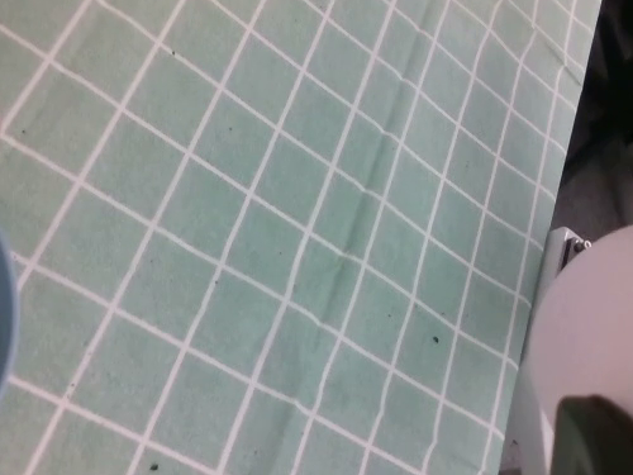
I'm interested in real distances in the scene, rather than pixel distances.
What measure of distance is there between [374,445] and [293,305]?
8.6 centimetres

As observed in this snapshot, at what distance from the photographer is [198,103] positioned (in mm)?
409

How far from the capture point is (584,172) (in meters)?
1.815

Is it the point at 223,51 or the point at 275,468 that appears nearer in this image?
the point at 275,468

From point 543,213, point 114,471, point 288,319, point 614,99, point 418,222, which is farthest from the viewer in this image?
point 614,99

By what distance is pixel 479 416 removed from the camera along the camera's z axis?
458 mm

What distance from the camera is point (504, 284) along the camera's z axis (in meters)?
0.503

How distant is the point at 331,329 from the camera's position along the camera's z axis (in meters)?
0.414

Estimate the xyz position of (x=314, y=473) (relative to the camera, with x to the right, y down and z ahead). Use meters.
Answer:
(-0.001, 0.118, 0.383)

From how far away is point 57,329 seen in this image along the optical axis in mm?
333

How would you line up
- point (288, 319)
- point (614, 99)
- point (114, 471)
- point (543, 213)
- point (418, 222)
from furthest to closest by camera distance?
point (614, 99), point (543, 213), point (418, 222), point (288, 319), point (114, 471)

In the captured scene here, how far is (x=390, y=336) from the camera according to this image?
17.19 inches

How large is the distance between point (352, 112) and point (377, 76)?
0.126ft

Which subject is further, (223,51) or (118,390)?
(223,51)

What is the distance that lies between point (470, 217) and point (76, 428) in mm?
286

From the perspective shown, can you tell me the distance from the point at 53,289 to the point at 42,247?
0.019m

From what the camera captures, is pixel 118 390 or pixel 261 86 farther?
pixel 261 86

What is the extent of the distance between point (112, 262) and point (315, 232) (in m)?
0.119

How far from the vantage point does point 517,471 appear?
48.3 centimetres

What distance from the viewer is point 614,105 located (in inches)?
69.00

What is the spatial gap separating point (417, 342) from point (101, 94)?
219mm

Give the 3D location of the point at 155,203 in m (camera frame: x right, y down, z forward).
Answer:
(-0.079, -0.017, 0.377)

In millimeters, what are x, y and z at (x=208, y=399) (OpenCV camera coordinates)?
(-51, 77, 362)
